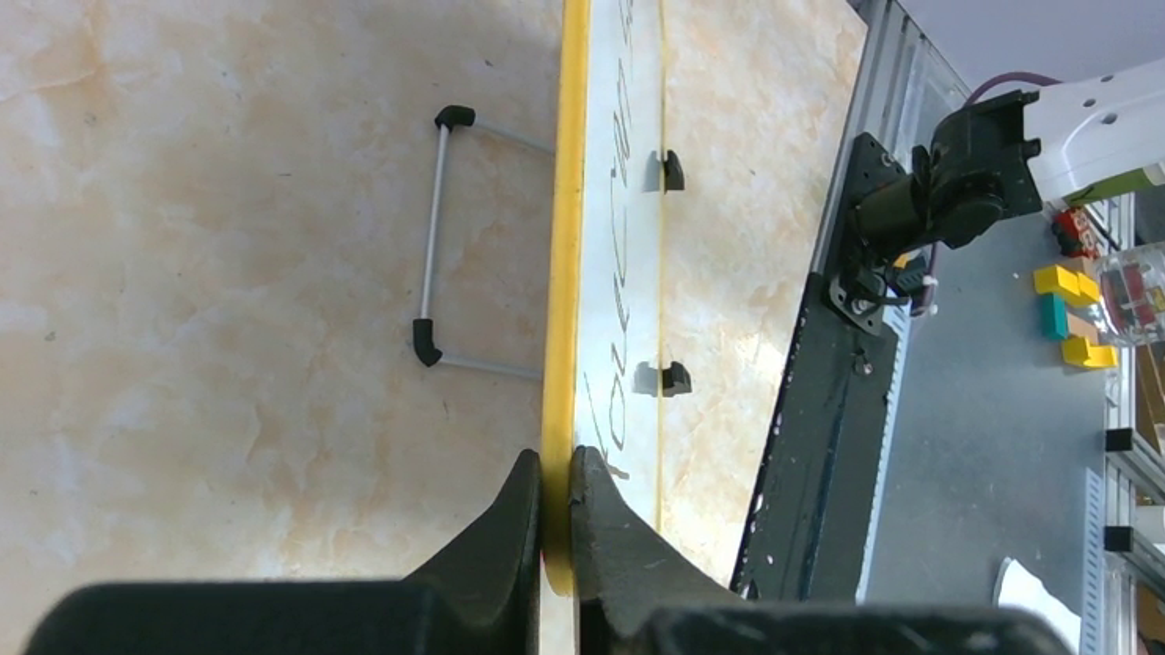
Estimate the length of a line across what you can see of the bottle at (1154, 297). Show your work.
Actual size ≈ 11.6 cm
Edges: (1154, 244), (1154, 341)
Apparent size = 341 - 244 = 97 px
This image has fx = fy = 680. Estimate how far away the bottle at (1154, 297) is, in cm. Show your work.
Depth = focal length * actual size / apparent size = 680 * 11.6 / 97 = 81.3 cm
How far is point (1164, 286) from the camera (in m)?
0.783
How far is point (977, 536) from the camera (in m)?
0.616
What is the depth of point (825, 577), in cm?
49.6
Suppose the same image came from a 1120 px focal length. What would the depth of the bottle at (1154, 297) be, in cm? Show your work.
Depth = focal length * actual size / apparent size = 1120 * 11.6 / 97 = 133.9 cm
